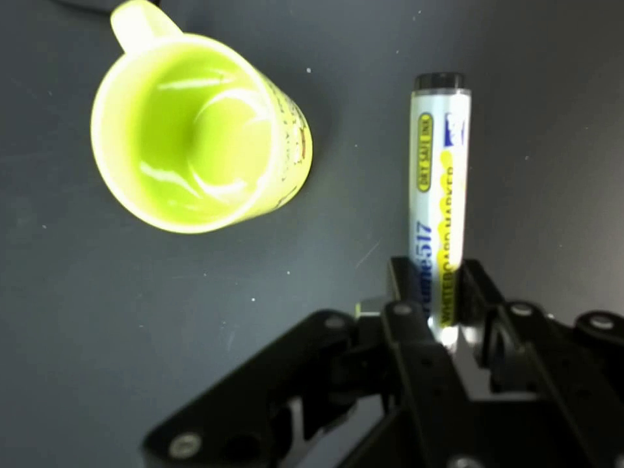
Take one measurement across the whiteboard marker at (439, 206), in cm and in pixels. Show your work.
Physical size ≈ 1.9 cm
Opposite edges: (408, 205), (464, 207)
Size in pixels = sqrt((464 - 408)^2 + (207 - 205)^2) = 56 px
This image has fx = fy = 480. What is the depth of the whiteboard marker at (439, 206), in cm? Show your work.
Distance = focal length * physical size / size in pixels = 480 * 1.9 / 56 = 16.3 cm
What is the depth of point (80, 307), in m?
0.334
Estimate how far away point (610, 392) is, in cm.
8.9
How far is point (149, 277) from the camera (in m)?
0.326
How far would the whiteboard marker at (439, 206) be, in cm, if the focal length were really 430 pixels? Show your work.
Distance = focal length * physical size / size in pixels = 430 * 1.9 / 56 = 14.6 cm
